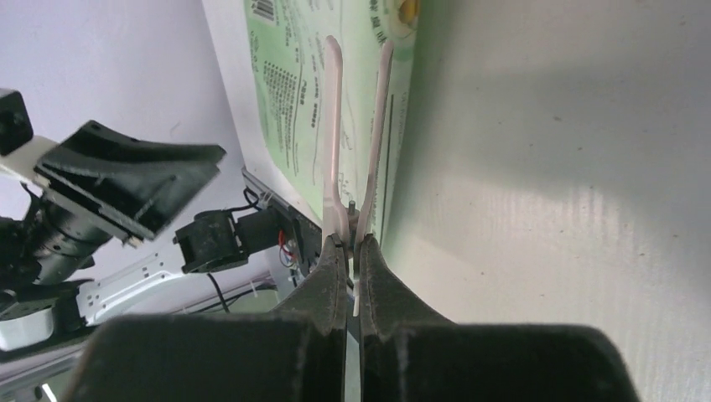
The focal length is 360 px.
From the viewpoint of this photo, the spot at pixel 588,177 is 0.124 meters away.
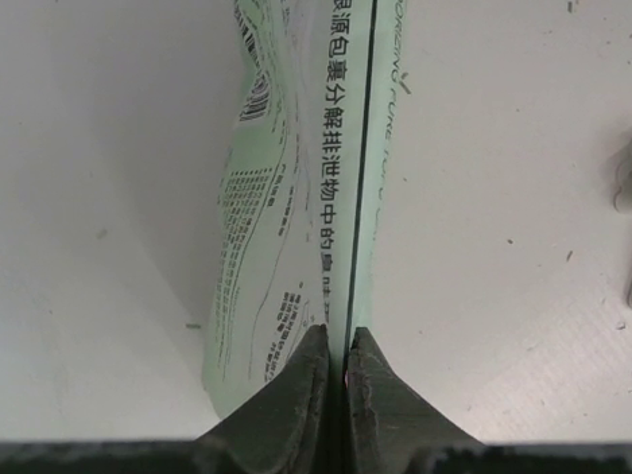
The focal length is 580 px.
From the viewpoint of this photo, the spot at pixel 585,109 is 0.331 meters away.
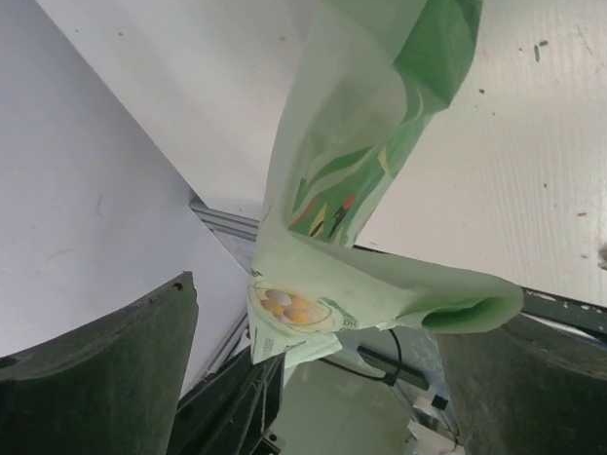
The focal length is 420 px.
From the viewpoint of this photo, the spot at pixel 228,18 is 0.355 meters away.
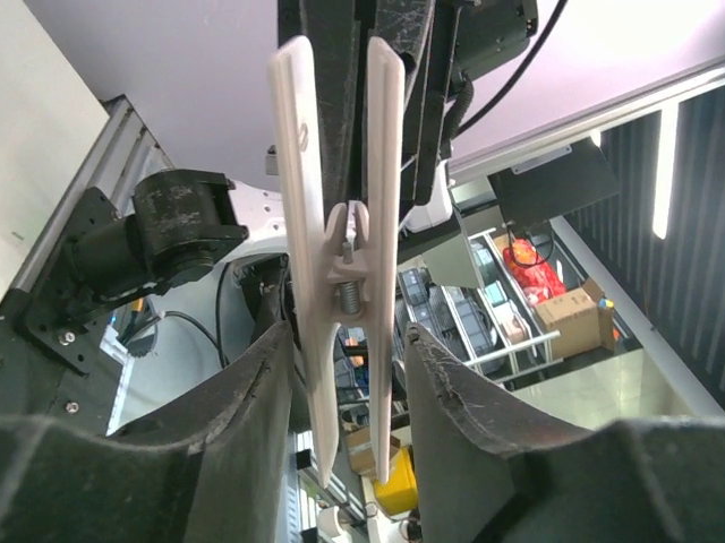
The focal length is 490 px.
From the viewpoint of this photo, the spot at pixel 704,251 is 3.464 meters away.
